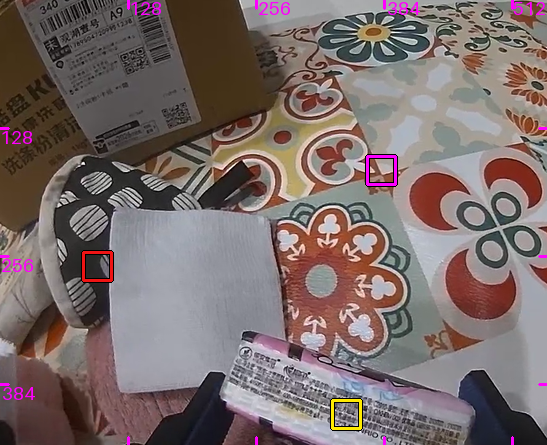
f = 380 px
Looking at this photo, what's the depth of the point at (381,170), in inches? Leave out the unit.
7.7

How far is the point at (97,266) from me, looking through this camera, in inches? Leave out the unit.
6.4

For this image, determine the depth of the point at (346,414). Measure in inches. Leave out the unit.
3.6

